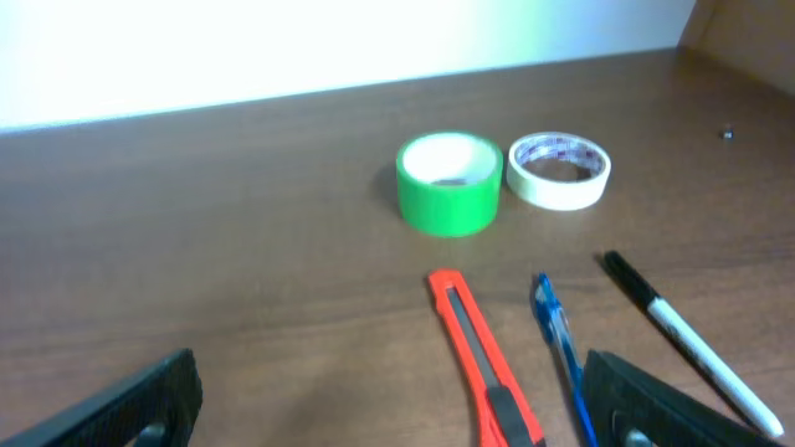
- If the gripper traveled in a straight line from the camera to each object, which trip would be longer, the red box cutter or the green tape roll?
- The green tape roll
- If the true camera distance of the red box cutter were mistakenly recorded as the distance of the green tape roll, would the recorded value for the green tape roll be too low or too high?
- Too low
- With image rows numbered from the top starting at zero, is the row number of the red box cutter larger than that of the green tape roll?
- Yes
